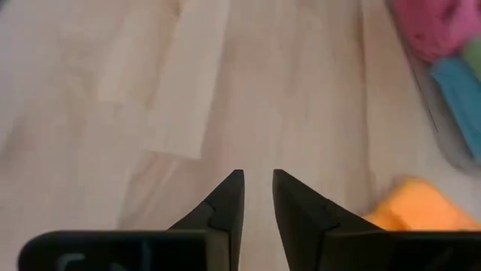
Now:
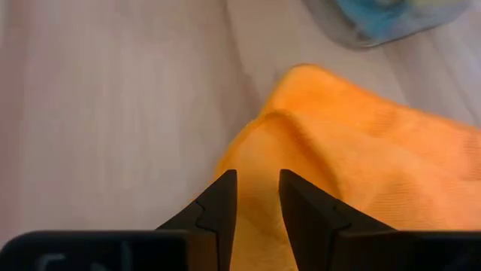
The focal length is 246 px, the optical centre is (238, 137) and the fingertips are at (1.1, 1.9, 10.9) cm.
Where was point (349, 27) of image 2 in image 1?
[470, 158]
